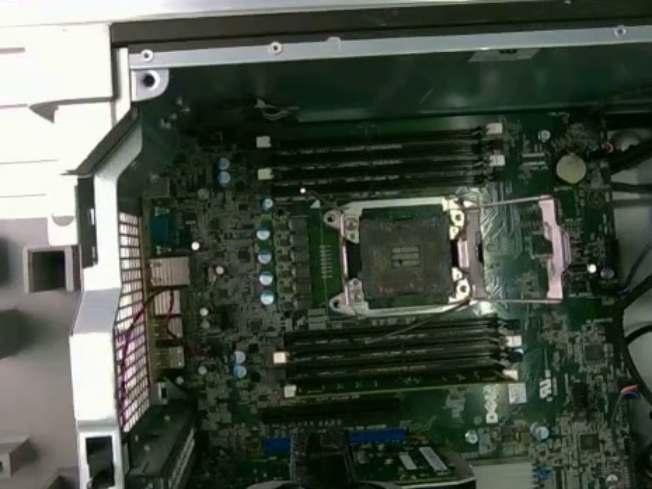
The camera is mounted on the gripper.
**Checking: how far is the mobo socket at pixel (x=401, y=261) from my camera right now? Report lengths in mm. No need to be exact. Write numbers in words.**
three hundred sixty-seven millimetres

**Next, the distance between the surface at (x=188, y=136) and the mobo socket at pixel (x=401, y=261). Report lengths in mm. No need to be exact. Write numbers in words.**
one hundred sixty-one millimetres

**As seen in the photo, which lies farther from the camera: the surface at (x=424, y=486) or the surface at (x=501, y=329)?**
the surface at (x=501, y=329)

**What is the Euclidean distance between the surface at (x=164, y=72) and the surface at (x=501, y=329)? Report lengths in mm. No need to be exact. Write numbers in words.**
two hundred sixty-six millimetres

